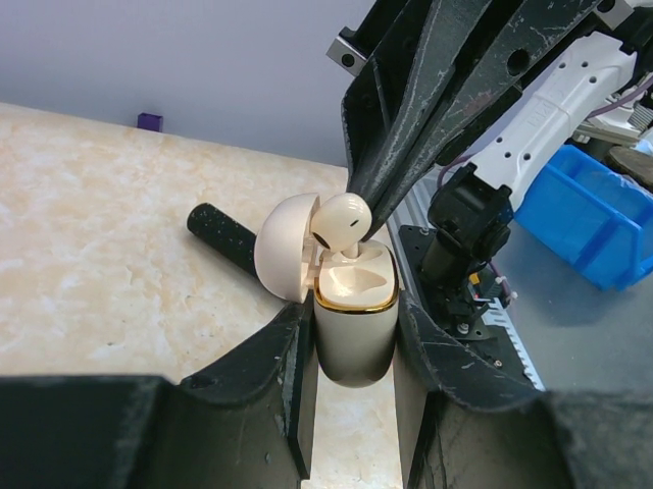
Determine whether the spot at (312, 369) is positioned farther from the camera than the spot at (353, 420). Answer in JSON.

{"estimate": false}

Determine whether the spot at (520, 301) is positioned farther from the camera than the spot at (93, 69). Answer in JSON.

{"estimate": false}

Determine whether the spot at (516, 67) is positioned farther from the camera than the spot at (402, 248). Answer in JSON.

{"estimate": false}

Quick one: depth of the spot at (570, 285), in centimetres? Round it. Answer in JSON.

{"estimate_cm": 63}

